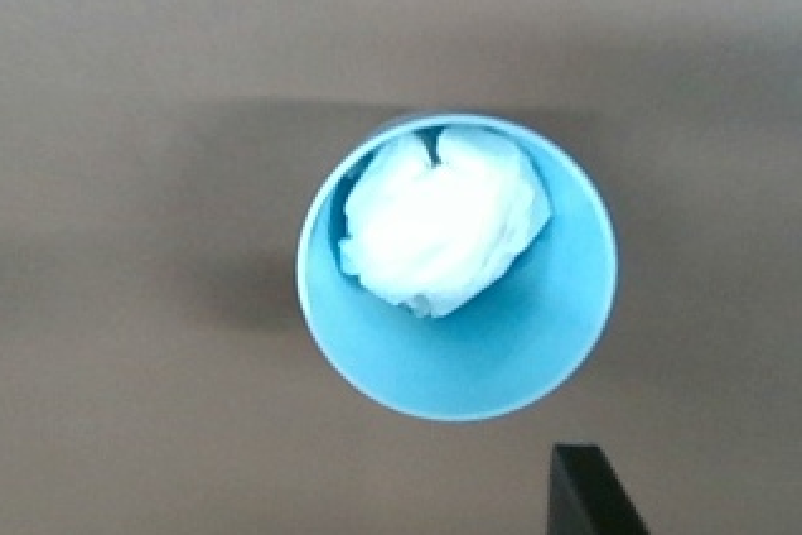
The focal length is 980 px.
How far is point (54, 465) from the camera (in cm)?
33.6
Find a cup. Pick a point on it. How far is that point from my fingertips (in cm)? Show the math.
Where the fingertips would meet: at (264, 496), depth: about 16.4 cm
Cup: at (520, 331), depth: about 26.3 cm
Ahead = object depth - fingertip depth = 26.3 - 16.4 = 9.9 cm
Right of the fingertips: about 6.3 cm
Down from the fingertips: about -0.7 cm
Straight-line distance = sqrt(ahead^2 + right^2 + down^2) = sqrt(9.9^2 + 6.3^2 + (-0.7)^2) = 11.8 cm
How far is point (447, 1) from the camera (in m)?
0.31
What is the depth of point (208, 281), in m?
0.32
